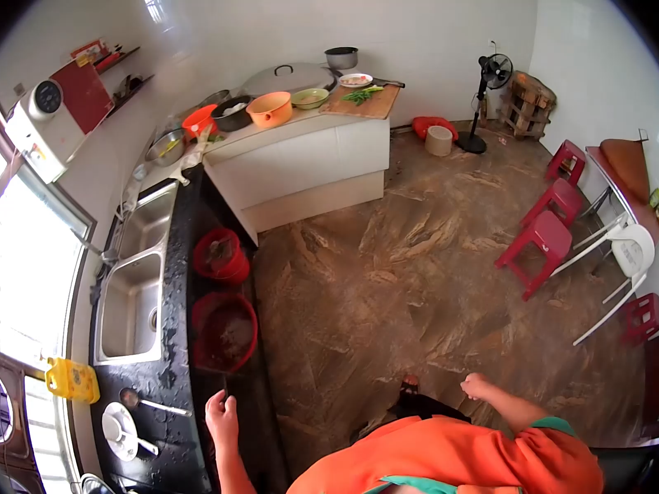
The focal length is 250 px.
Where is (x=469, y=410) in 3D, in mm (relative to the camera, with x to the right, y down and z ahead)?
(777, 877, 1018)

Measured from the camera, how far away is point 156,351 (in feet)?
1.958

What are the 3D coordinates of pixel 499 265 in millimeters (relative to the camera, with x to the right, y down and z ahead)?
(1098, 106, 1371)

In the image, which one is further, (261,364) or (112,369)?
(261,364)

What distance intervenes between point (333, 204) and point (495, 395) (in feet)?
4.921

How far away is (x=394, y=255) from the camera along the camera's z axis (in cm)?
153.5

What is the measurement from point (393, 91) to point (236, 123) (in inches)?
31.41

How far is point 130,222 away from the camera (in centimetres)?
95.2

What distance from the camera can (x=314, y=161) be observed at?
1367mm

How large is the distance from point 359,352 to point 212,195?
1117 millimetres

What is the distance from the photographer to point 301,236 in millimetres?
1698

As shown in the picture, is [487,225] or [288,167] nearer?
[288,167]

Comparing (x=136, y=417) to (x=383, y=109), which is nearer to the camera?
(x=136, y=417)

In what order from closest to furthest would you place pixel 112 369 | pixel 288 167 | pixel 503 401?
1. pixel 503 401
2. pixel 112 369
3. pixel 288 167

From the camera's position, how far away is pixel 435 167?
1947mm

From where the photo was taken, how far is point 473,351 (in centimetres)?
116.8

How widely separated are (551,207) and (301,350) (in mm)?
2070

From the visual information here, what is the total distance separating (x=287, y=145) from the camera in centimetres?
122.5

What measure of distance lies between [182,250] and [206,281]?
486 mm

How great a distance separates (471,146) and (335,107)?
1751 mm

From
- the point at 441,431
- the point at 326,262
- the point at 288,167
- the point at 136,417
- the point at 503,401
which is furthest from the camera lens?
the point at 326,262

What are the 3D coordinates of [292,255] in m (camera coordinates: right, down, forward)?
(-0.236, 0.056, 1.628)

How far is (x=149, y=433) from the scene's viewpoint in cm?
45.2
